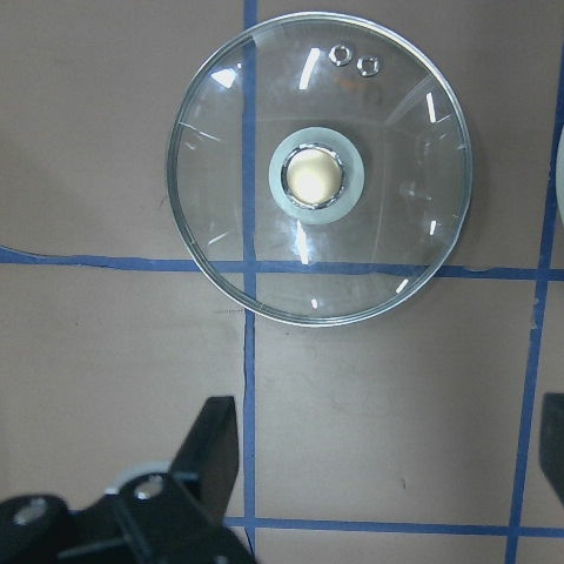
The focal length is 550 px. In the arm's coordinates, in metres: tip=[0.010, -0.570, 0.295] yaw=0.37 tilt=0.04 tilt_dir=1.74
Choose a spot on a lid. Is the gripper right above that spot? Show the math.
Lid: at (234, 187)
Where the gripper would land: (369, 267)
Offset right in the image ≈ -0.106 m
Offset up in the image ≈ 0.066 m
Image right, in the arm's axes = (cos(yaw), sin(yaw)) = (cos(0.37), sin(0.37)) = (0.932, 0.362)
Image up, in the arm's axes = (-sin(yaw), cos(yaw)) = (-0.362, 0.932)
Move = offset right × image right + offset up × image up = -0.106 × (0.932, 0.362) + 0.066 × (-0.362, 0.932) = (-0.123, 0.023) m
New position = tip + move = (0.010, -0.570) + (-0.123, 0.023) = (-0.113, -0.547) m
Distance to move = √((-0.123)² + 0.023²) = 0.125 m
Lined up (within 0.02 m)? 0.125 ≥ 0.02, so no
